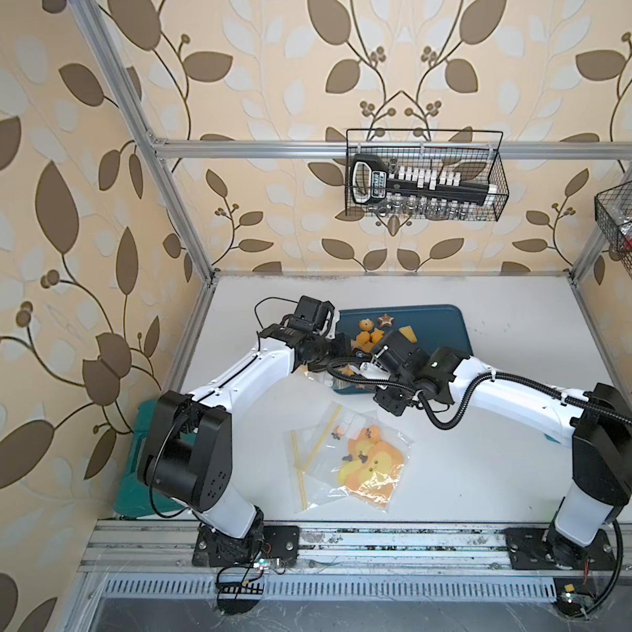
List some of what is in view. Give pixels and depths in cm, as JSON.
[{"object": "red item in basket", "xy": [630, 244], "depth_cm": 82.4}, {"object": "aluminium base rail", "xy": [112, 549], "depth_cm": 76.5}, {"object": "clear zip bag yellow strip", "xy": [318, 449], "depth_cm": 88.5}]
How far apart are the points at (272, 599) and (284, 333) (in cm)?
49.0
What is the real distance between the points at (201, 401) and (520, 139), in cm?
89.1
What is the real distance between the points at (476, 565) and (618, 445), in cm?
42.1
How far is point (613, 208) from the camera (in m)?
0.863
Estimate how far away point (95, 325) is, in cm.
78.5
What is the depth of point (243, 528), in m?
0.632
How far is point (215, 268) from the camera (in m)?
1.269
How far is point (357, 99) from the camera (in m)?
0.865
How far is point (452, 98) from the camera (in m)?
0.854
